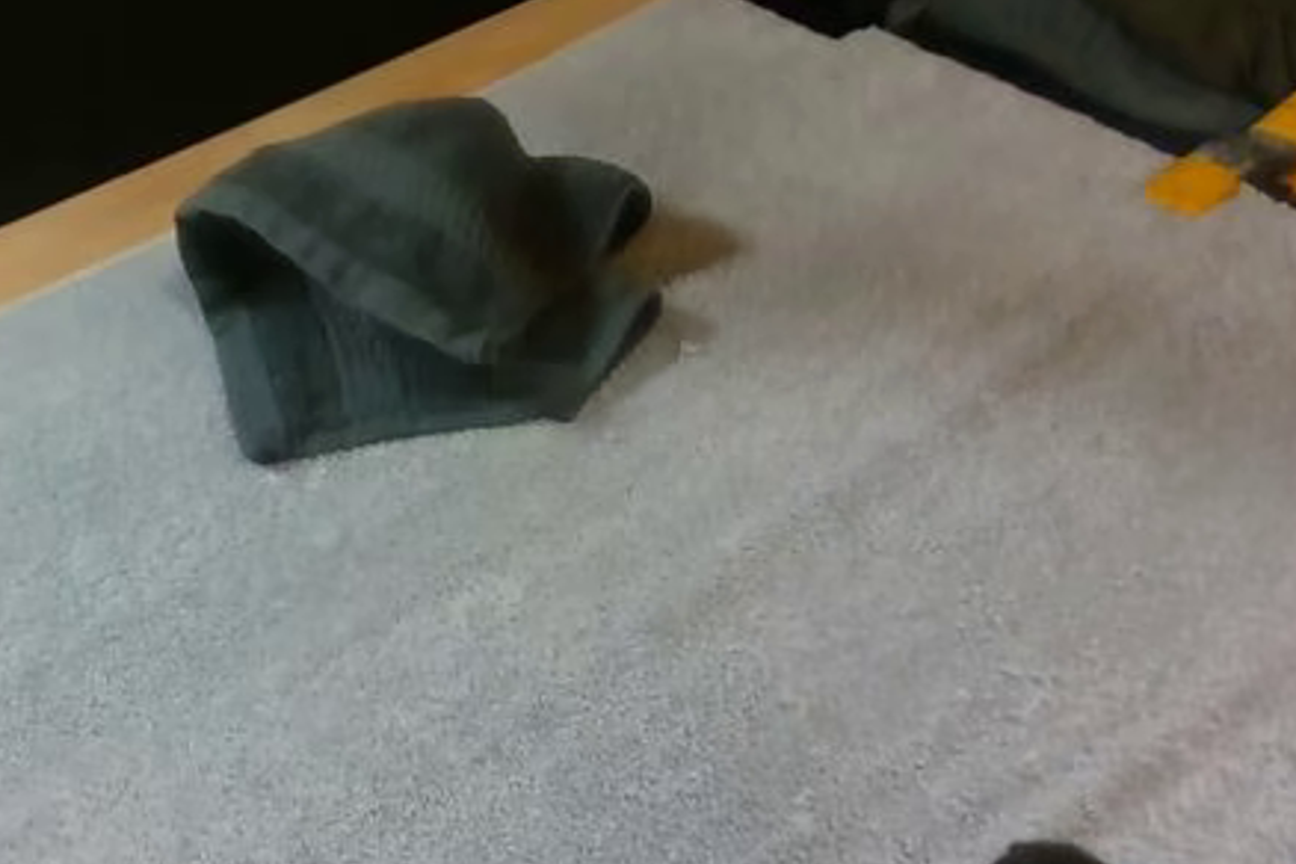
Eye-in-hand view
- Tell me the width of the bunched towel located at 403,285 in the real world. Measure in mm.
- 168 millimeters
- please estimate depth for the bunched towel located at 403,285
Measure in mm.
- 624 millimeters
